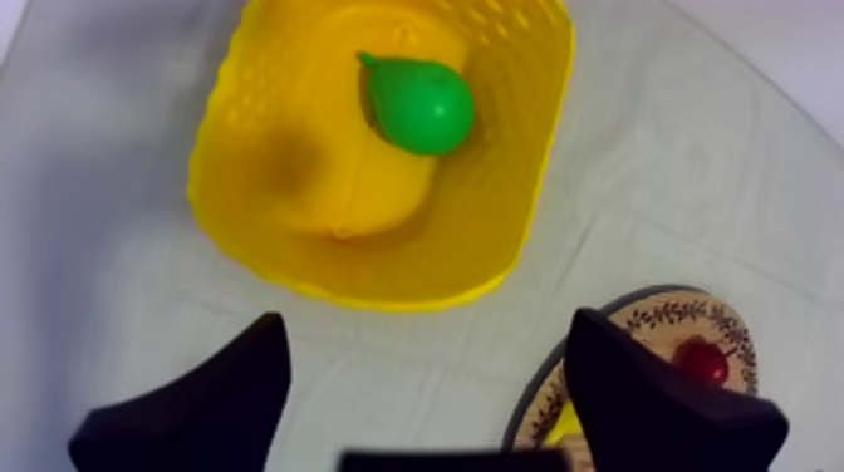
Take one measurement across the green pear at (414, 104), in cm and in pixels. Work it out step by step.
Physical span ≈ 6.3 cm
Edges: (408, 152), (420, 60)
Apparent span = √((420 - 408)² + (152 - 60)²) = 93 px
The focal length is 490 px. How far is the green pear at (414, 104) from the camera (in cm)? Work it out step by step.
Depth = focal length × physical span / apparent span = 490 × 6.3 / 93 = 33.2 cm
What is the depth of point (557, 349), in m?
0.407
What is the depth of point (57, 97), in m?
0.314
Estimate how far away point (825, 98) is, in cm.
41.6
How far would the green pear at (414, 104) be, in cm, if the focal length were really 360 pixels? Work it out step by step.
Depth = focal length × physical span / apparent span = 360 × 6.3 / 93 = 24.4 cm
